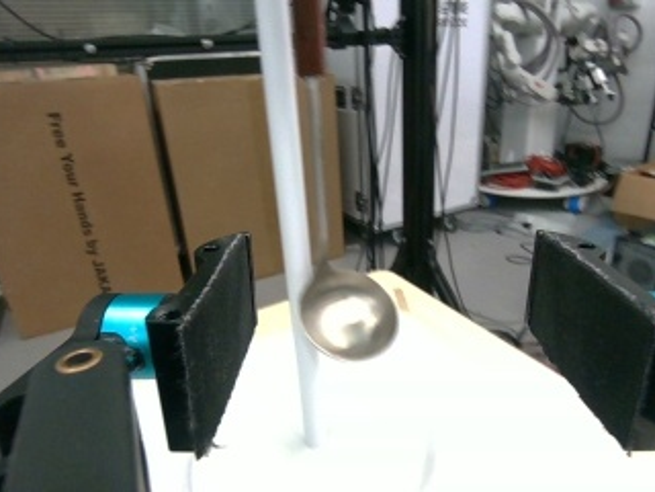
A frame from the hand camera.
Determine the physical width of the ladle bowl. Measure in inches. Tell me briefly.
The span of the ladle bowl from edge to edge is 2.6 inches.

